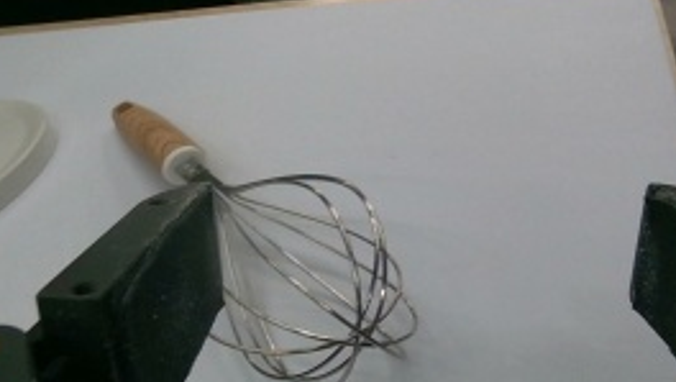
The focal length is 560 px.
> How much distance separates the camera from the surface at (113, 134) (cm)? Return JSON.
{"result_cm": 34.6}
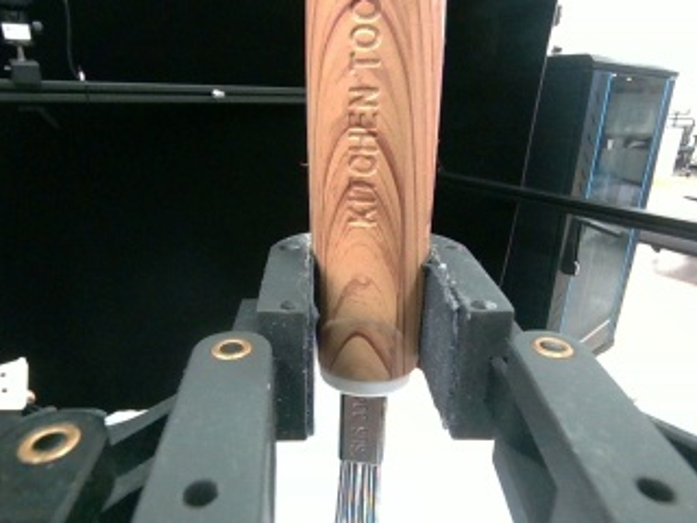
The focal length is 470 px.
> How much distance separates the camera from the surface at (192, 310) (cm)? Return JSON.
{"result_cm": 118.6}
